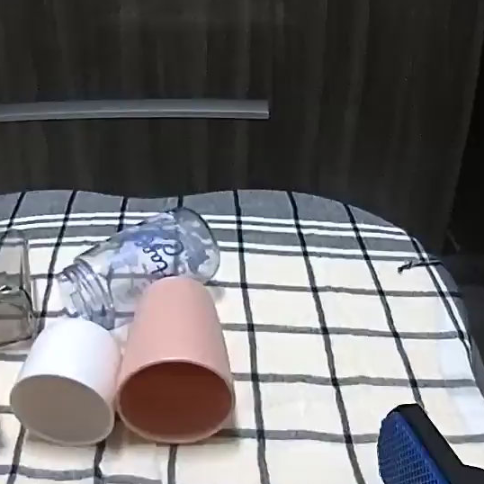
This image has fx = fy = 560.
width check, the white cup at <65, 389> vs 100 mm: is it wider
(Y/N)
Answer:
N.
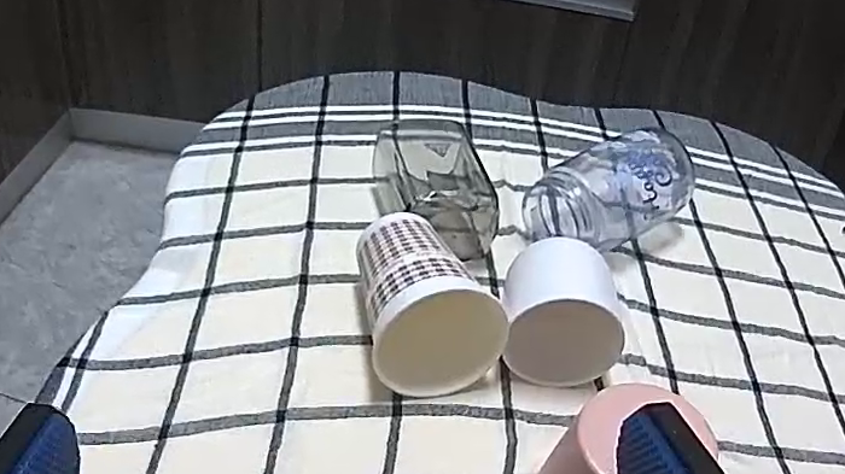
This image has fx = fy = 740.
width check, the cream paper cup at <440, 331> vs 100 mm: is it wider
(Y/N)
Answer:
N.
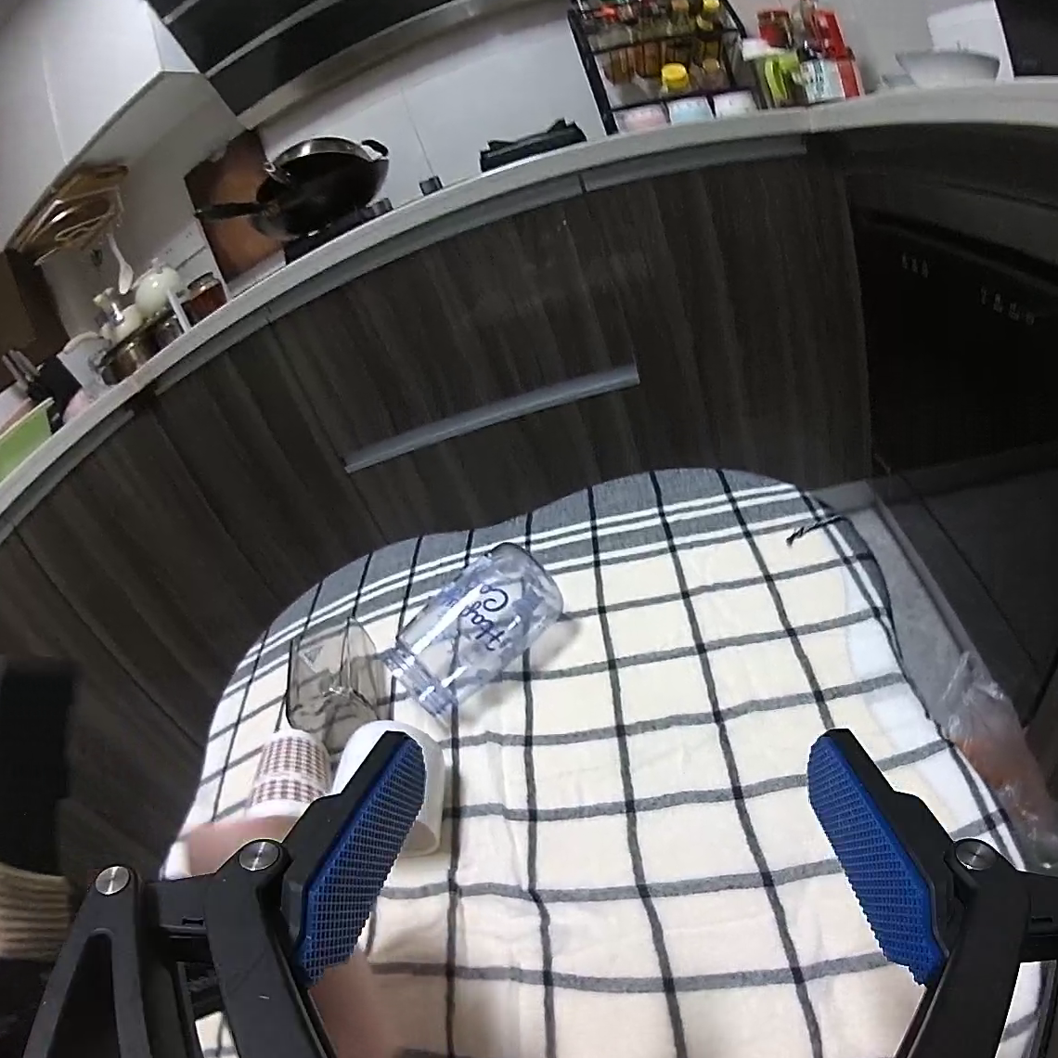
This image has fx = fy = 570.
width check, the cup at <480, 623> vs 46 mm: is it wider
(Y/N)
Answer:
Y.
